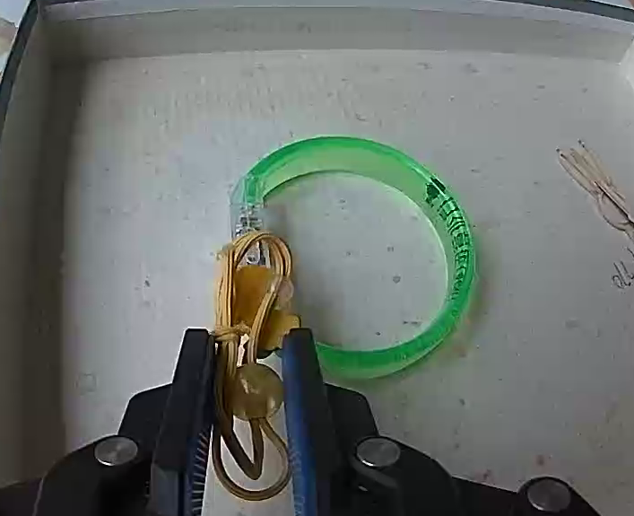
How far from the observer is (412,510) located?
2.65 inches

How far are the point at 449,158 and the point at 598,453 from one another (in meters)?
0.118

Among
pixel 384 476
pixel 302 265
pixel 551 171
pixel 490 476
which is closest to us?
pixel 384 476

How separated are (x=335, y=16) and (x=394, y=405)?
0.148 m

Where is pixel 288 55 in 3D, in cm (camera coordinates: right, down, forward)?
(-1.1, -8.2, 21.4)

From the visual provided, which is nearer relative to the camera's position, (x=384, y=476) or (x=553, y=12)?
(x=384, y=476)

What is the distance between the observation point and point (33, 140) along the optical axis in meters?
0.163

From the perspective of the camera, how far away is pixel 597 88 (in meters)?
0.242

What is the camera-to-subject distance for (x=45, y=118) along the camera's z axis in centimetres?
17.3

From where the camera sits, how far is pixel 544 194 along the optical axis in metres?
0.200

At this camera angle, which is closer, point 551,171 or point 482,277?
point 482,277

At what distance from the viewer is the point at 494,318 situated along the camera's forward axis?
17.2 cm

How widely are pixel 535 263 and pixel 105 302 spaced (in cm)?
14.2

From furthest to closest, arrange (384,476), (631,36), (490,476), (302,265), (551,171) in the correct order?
1. (631,36)
2. (551,171)
3. (302,265)
4. (490,476)
5. (384,476)

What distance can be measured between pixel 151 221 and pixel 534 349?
0.426 feet

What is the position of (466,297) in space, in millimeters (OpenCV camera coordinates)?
(46, 13, 166)

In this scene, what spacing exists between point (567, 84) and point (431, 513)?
9.07 inches

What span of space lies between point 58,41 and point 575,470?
0.235 m

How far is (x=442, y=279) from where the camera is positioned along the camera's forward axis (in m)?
0.175

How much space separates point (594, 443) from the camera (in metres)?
0.157

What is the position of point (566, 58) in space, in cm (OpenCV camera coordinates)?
(12.9, -9.6, 24.6)

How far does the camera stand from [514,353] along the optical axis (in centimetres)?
16.7

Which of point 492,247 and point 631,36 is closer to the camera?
point 492,247
